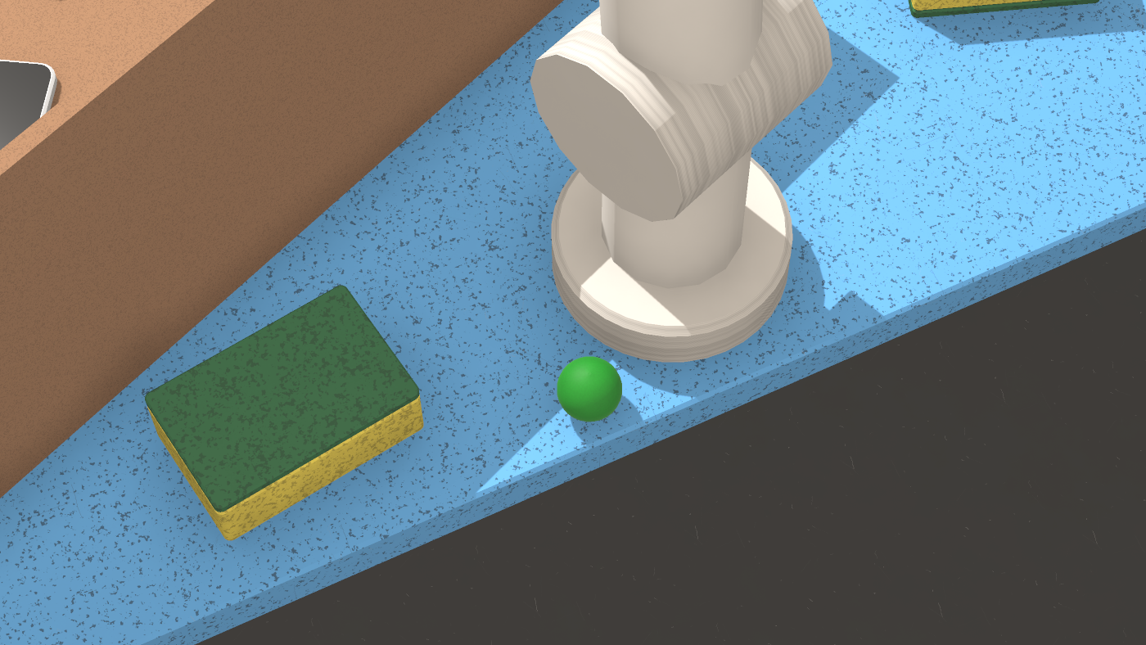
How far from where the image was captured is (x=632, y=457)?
7.109 feet

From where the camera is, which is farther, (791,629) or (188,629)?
(791,629)

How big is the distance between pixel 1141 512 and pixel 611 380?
114.1 cm

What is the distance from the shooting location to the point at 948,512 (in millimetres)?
2137

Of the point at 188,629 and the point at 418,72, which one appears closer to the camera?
the point at 188,629

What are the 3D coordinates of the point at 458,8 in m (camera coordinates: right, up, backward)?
(-0.060, 0.164, -1.188)

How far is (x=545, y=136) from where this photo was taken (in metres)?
1.234

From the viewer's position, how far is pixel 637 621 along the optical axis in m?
2.085

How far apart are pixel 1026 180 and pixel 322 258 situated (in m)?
0.378

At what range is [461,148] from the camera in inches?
48.45

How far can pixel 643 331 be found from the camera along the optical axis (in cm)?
113.8

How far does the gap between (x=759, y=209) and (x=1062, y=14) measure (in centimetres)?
23.5

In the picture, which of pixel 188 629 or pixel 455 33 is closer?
pixel 188 629

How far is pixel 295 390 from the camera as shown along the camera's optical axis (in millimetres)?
1113

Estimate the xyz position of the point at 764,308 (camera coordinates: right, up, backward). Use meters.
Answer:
(0.098, 0.007, -1.155)

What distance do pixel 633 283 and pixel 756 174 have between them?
0.092 metres

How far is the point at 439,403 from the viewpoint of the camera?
115.5cm
